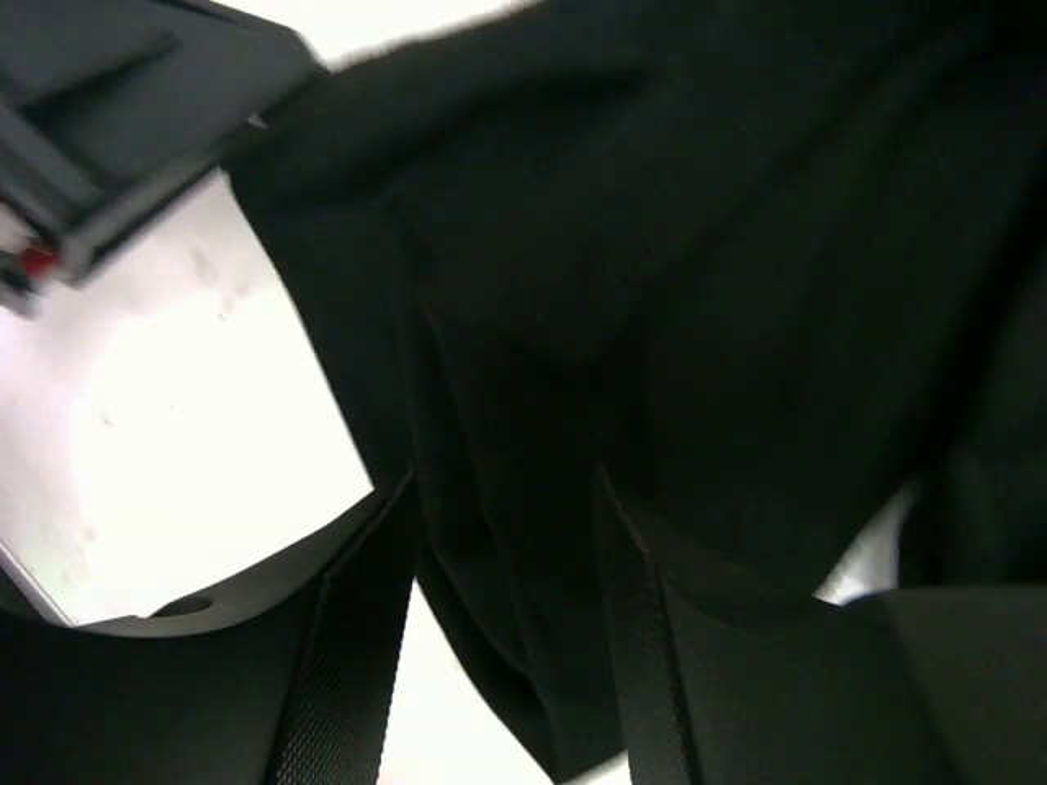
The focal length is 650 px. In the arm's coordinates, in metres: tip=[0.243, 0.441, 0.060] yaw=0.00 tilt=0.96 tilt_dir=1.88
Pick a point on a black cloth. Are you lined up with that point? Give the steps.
Black cloth: at (714, 249)
Spot straight below the gripper: (548, 471)
Gap right in the image ≈ 0.044 m
Gap up in the image ≈ 0.056 m
Image right, in the arm's axes = (cos(yaw), sin(yaw)) = (cos(0.00), sin(0.00)) = (1.000, 0.000)
Image up, in the arm's axes = (-sin(yaw), cos(yaw)) = (0.000, 1.000)
Move = gap right · image right + gap up · image up = 0.044 · (1.000, 0.000) + 0.056 · (0.000, 1.000) = (0.044, 0.056) m
New position = tip + move = (0.243, 0.441) + (0.044, 0.056) = (0.287, 0.497) m
Distance to move = √(0.044² + 0.056²) = 0.071 m
Lined up (within 0.02 m)? 0.071 ≥ 0.02, so no
